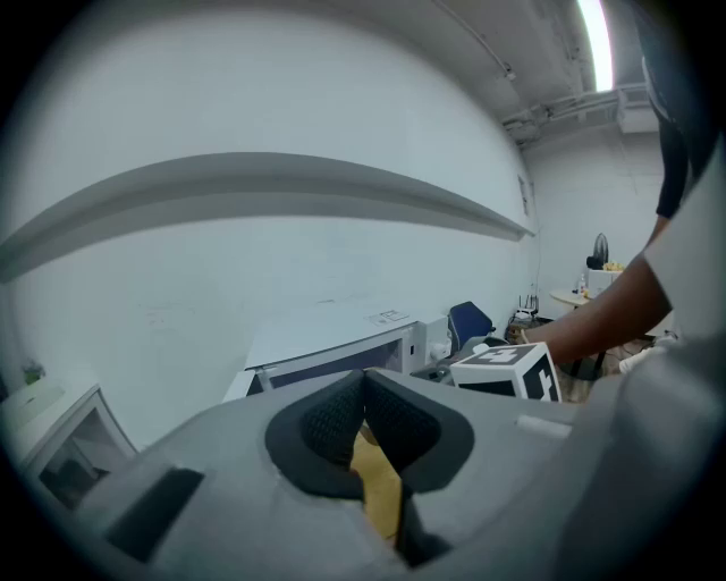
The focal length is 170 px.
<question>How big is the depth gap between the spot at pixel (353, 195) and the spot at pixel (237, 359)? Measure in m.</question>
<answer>0.182</answer>
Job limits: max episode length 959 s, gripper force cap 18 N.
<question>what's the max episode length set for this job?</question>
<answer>959 s</answer>
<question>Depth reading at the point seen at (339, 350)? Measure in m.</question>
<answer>0.297</answer>
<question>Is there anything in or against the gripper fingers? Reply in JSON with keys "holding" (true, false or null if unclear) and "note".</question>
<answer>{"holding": null, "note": "something yellowish-tan shows in the gap between the black fingers, but it's unclear whether they are gripping it"}</answer>
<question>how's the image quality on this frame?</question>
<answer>It's a bit soft, with strong fisheye distortion and black corners.</answer>
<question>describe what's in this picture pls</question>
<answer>A fisheye view over a grey gripper with black fingers in a white-walled room, with white furniture, a blue chair, a marker cube and a person's arm on the right.</answer>
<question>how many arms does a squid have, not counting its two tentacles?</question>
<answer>Eight arms</answer>
